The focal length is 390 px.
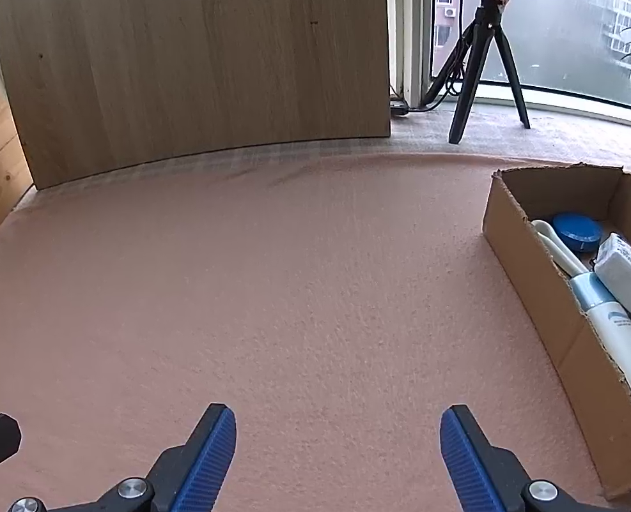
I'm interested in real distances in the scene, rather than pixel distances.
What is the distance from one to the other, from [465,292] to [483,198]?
0.13 meters

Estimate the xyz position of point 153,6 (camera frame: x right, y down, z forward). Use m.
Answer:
(-0.200, -0.316, 0.389)

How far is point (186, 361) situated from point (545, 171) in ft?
1.10

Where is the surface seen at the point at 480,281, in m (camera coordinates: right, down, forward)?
(0.132, 0.018, 0.297)

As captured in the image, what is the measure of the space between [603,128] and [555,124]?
0.362 feet

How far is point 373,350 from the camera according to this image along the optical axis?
0.866 ft

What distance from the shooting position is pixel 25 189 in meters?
0.54

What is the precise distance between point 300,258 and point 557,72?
1.830 feet

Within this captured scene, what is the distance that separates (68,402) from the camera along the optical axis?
25.4 cm

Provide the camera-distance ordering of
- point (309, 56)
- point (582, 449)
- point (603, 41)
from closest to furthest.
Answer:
point (582, 449)
point (309, 56)
point (603, 41)

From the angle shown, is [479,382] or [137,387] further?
[137,387]

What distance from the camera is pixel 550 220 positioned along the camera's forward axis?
33.0 cm

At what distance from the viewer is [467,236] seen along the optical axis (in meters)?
0.34

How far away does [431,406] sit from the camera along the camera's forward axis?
229 mm

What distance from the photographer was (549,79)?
53.6 centimetres

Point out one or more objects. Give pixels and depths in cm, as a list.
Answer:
- cardboard box (539, 275): 23.9 cm
- pink-clothed table (271, 281): 32.0 cm
- light wooden board (201, 39): 41.7 cm
- tripod (486, 28): 39.4 cm
- blue round lid (578, 233): 29.5 cm

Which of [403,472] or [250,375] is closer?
[403,472]

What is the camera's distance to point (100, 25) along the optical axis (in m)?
0.40
